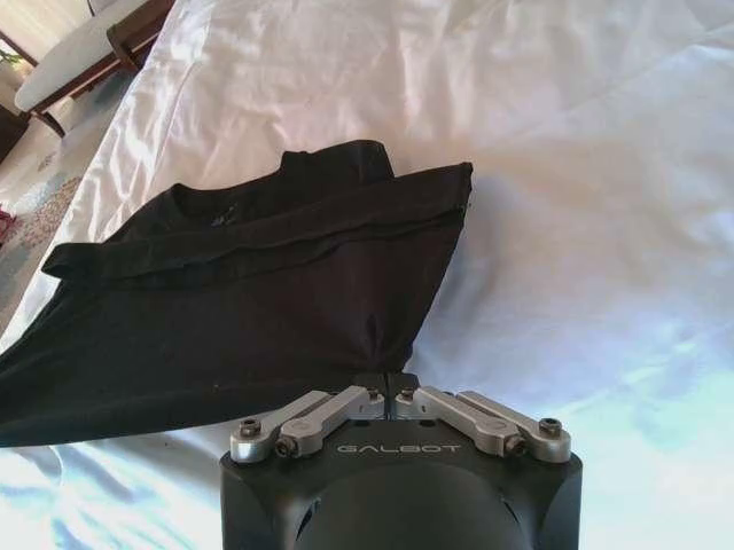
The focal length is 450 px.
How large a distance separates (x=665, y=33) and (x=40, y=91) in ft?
13.476

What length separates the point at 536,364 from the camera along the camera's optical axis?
10.88 inches

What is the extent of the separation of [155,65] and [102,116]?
9.189 ft

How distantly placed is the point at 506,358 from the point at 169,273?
0.344 metres

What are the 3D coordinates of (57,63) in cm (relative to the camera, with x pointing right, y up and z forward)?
(-217.5, 154.7, 319.4)

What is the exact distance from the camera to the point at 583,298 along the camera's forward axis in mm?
278

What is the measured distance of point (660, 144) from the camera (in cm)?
29.9

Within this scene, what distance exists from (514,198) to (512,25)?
0.202 meters

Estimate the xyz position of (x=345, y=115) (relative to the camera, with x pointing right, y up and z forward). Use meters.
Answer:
(-0.017, 0.188, 0.515)

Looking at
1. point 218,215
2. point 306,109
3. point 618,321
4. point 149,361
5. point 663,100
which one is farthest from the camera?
point 306,109

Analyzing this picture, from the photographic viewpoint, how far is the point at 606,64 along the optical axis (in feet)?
1.154

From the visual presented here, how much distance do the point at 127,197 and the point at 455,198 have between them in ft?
1.816

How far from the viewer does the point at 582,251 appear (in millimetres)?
292

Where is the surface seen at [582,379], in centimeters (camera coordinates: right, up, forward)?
(13.0, -6.0, 26.2)

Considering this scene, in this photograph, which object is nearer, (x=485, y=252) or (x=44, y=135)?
(x=485, y=252)

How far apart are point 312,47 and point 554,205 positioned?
1.561ft

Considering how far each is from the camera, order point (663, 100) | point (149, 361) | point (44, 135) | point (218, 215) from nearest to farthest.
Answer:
point (663, 100) < point (149, 361) < point (218, 215) < point (44, 135)

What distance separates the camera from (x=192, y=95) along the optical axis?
0.743m

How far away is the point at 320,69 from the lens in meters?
0.601

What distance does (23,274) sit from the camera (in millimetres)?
2465

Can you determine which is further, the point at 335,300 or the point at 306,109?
the point at 306,109

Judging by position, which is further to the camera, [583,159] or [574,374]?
[583,159]

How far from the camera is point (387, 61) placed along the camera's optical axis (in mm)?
537
